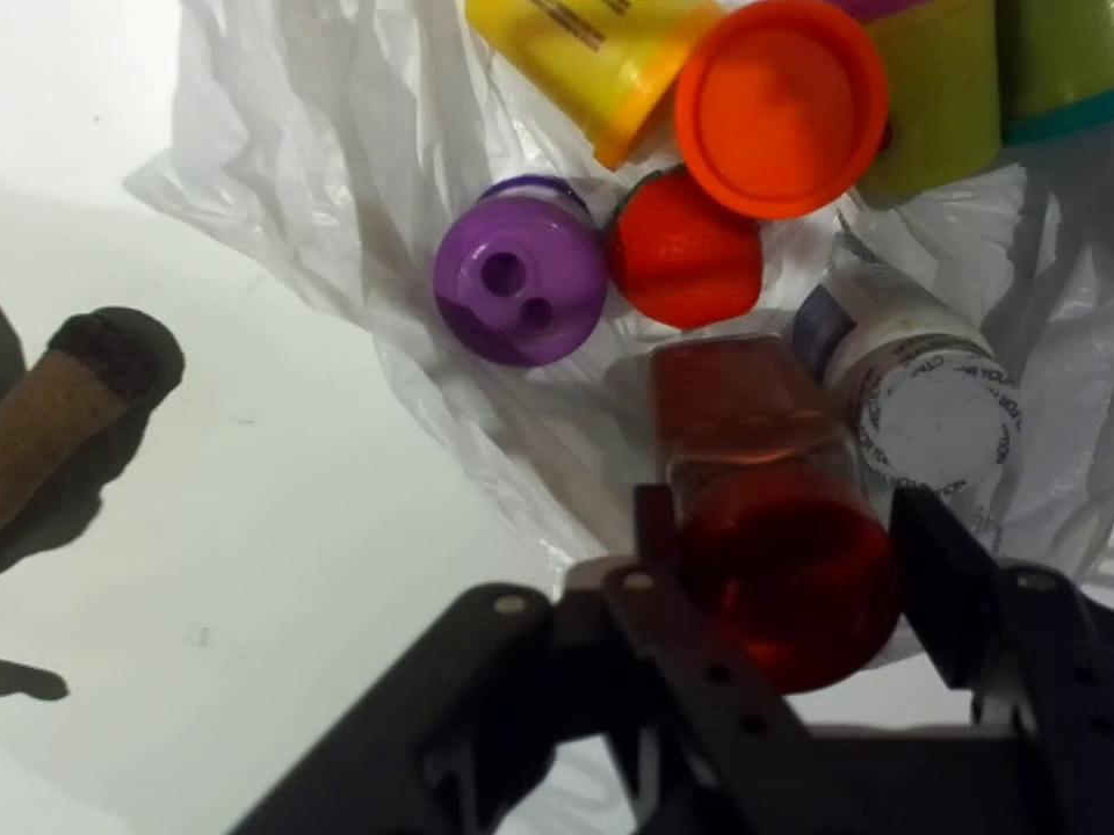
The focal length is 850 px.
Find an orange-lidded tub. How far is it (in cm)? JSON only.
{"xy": [781, 110], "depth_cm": 20.8}
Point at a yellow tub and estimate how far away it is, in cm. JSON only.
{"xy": [593, 53], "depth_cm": 21.0}
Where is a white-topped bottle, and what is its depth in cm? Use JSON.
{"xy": [937, 421], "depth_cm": 20.8}
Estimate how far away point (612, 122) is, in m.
0.217
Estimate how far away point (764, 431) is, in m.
0.175
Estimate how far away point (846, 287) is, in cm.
25.3
